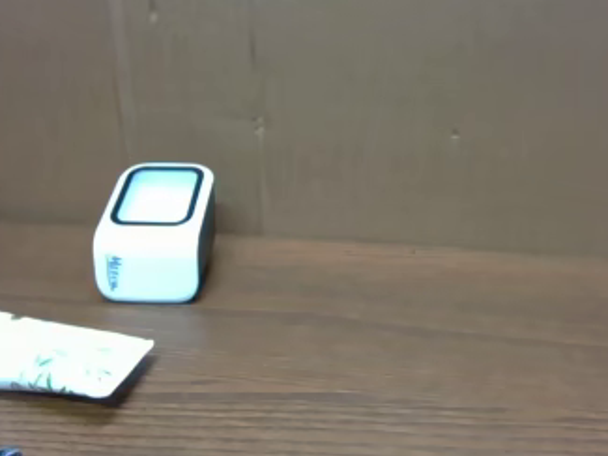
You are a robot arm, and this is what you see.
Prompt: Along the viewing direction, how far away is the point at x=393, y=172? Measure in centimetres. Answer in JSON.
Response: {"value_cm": 61.6}

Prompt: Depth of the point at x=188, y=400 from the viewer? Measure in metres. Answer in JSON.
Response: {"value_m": 0.403}

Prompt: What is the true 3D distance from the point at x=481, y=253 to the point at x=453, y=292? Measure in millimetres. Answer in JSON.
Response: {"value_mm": 96}

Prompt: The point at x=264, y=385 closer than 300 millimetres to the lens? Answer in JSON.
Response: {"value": false}

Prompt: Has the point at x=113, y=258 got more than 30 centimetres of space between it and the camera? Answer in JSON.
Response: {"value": true}

